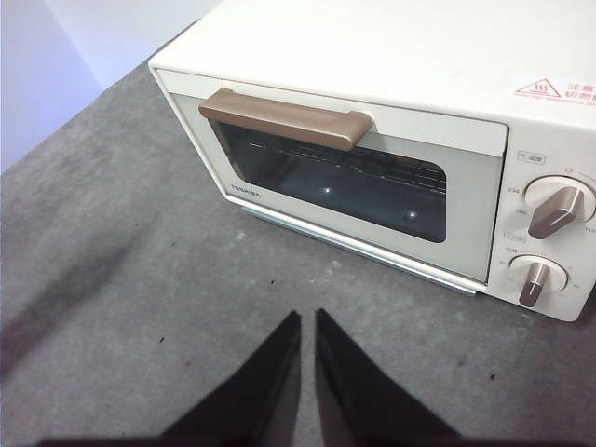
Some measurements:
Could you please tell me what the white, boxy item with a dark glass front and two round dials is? A toaster oven
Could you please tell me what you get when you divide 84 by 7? Dividing 84 by 7 gives 12.
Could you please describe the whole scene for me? A white Toshiba toaster oven sits on a speckled dark grey surface, with its door closed. It has a brown handle across the top of the door and two control knobs on the right. Dark, blurry shapes appear along the bottom edge of the view.
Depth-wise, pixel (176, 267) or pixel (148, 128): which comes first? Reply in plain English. Comparing pixel (176, 267) and pixel (148, 128), the smaller distance from the camera belongs to pixel (176, 267).
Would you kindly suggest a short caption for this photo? White toaster oven on a grey surface
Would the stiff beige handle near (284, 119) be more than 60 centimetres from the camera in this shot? No
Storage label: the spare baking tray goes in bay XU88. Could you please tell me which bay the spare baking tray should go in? The spare baking tray should go in bay XU88.
